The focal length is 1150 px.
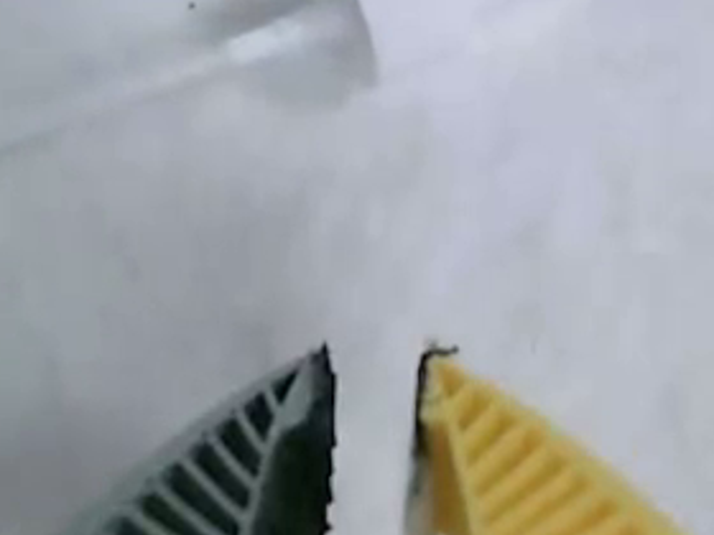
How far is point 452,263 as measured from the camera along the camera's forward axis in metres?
0.164

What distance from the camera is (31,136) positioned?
0.170 m

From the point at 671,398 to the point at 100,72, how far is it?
0.313 feet

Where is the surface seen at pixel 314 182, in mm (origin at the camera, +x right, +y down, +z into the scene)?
(-6, -12, 167)

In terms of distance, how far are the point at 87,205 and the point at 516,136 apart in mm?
63

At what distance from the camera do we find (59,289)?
0.538ft

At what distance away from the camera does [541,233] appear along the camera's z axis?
165 millimetres

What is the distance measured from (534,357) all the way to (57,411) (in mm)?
66

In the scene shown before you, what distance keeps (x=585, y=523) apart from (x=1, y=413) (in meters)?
0.085

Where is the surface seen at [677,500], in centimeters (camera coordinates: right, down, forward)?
(4.4, 3.2, 15.6)

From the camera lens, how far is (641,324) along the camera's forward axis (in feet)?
0.532

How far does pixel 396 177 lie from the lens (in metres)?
0.167

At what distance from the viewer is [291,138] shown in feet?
0.555

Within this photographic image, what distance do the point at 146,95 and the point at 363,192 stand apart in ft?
0.116

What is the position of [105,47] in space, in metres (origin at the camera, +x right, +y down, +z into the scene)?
(-0.037, -0.033, 0.173)

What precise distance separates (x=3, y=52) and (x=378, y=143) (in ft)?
0.187

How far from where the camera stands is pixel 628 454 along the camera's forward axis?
158 millimetres

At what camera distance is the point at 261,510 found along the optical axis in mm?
110
